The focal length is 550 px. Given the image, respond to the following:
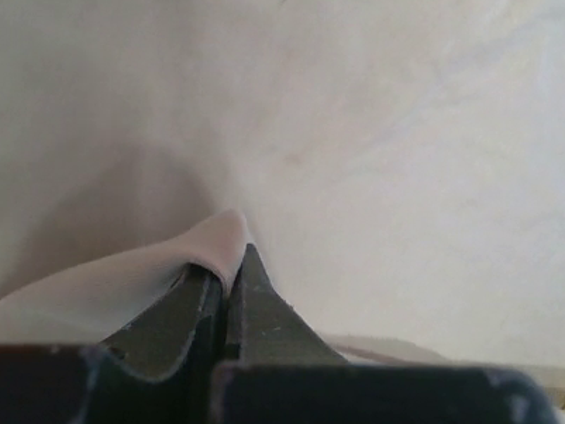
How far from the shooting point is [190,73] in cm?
19.5

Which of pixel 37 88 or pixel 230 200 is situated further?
pixel 230 200

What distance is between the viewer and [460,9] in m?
0.26

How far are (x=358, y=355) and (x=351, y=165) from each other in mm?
129

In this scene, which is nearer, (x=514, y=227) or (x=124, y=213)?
(x=124, y=213)

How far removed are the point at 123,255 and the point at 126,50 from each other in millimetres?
75

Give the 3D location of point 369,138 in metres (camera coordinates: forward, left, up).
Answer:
(0.260, -0.041, 0.035)

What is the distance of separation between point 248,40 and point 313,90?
0.130 ft

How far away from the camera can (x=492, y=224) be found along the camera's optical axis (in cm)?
35.6

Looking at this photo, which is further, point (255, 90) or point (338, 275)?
point (338, 275)

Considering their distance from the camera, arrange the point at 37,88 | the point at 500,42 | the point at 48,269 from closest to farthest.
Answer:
1. the point at 37,88
2. the point at 48,269
3. the point at 500,42

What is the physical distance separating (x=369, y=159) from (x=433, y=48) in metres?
0.06

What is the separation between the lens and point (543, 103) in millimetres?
330

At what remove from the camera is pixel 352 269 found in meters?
0.30

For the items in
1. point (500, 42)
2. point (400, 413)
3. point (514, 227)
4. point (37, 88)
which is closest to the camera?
point (400, 413)

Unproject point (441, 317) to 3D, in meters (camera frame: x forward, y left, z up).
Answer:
(0.371, -0.104, -0.069)

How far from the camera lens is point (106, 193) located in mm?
197

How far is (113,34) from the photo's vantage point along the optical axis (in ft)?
0.57

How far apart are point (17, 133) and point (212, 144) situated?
0.234 feet

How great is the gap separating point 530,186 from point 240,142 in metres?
0.23

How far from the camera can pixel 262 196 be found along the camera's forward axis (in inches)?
9.43

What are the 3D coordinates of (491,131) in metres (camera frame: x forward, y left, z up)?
(0.312, -0.117, 0.045)

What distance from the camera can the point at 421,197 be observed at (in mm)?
302
